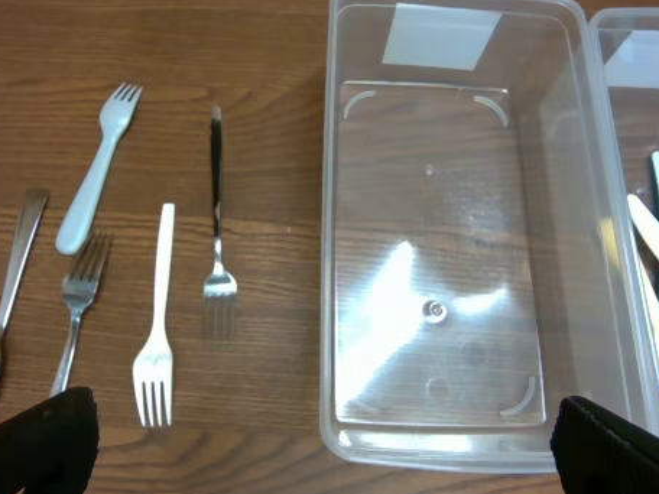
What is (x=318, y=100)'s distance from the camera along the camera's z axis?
415 mm

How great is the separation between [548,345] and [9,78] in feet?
1.646

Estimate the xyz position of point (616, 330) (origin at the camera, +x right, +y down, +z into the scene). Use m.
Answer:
(0.171, 0.050, 0.279)

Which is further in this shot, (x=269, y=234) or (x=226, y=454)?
(x=269, y=234)

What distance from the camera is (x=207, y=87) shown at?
41.2 centimetres

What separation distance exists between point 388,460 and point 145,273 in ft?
0.731

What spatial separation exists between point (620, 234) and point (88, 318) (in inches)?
14.45

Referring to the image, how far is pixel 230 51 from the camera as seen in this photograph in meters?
0.426

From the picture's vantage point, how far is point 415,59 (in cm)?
39.7

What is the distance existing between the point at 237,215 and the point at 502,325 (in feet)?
0.739

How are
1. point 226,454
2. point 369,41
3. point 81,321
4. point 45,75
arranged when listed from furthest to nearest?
point 45,75 → point 369,41 → point 81,321 → point 226,454

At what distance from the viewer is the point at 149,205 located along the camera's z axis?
376 mm

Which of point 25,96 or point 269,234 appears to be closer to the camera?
point 269,234

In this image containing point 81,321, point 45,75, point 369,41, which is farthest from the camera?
point 45,75

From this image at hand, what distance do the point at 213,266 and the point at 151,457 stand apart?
0.140 metres

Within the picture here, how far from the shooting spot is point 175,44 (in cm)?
42.5

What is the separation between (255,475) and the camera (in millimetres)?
322

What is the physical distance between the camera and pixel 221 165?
1.281 ft

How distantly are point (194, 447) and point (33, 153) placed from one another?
0.885 feet

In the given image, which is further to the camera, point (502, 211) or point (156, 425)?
point (502, 211)

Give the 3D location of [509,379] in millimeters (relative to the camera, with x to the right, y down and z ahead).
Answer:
(135, 99, 352)

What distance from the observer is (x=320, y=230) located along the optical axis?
378mm

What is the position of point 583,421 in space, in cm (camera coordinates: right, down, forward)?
(4.6, 3.2, 8.5)
